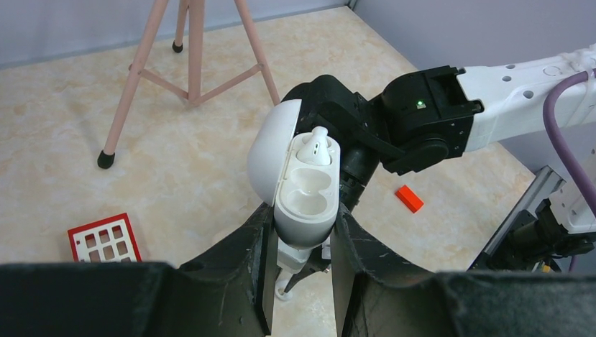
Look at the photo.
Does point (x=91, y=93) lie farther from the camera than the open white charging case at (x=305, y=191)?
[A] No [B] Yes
[B] Yes
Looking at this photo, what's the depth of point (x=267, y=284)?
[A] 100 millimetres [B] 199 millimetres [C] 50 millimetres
[A] 100 millimetres
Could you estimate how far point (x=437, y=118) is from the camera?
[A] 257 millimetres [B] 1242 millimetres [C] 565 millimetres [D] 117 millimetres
[A] 257 millimetres
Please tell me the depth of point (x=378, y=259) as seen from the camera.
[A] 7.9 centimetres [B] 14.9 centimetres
[A] 7.9 centimetres
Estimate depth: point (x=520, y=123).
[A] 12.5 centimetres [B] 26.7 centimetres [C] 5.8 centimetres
[B] 26.7 centimetres
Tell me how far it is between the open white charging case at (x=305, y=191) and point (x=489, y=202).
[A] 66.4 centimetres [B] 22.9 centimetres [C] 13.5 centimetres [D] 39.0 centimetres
[A] 66.4 centimetres
